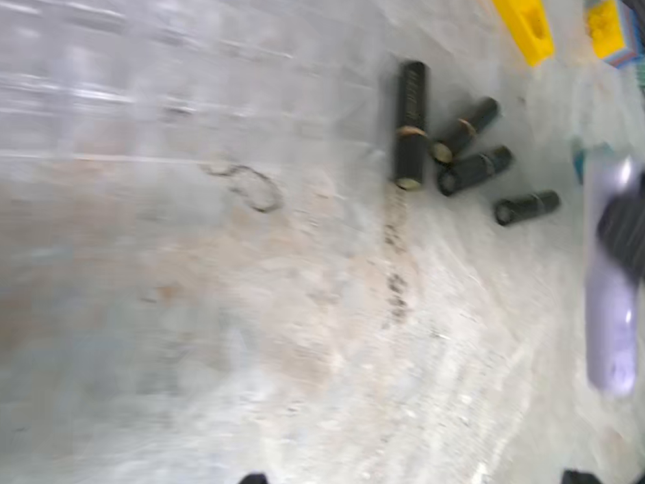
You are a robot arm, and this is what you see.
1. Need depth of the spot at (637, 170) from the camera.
roughly 11.9 cm
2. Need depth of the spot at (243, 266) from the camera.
roughly 21.8 cm
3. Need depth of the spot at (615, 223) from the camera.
roughly 12.2 cm
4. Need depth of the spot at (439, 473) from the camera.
roughly 25.1 cm
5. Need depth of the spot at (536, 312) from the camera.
roughly 33.1 cm
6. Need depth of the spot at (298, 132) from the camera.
roughly 24.8 cm
